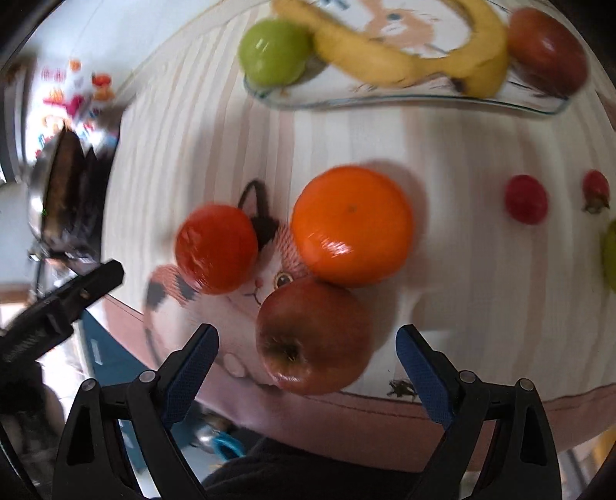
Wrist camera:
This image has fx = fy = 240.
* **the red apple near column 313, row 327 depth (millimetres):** 100
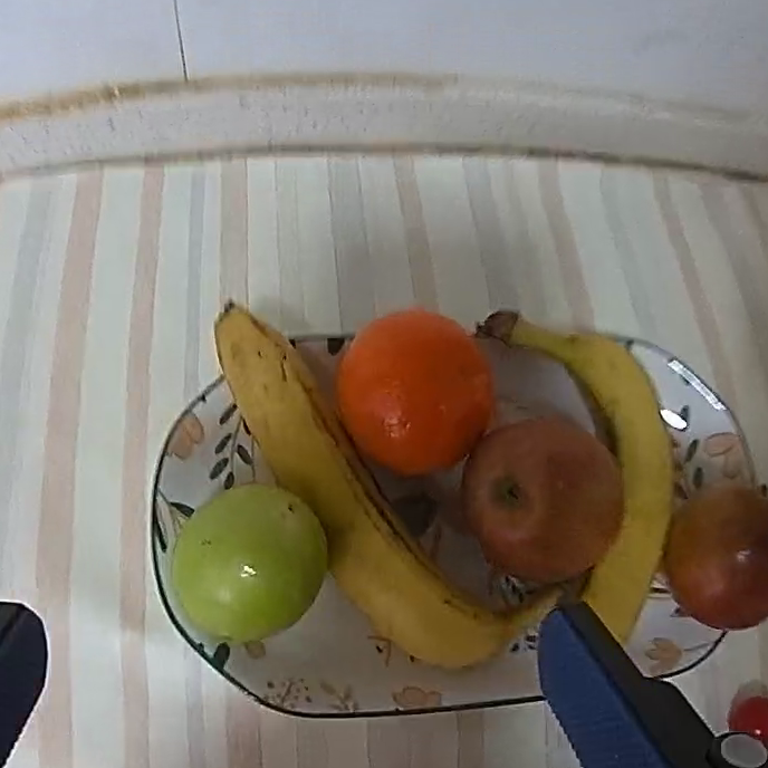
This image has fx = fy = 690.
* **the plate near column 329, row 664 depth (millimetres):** 262
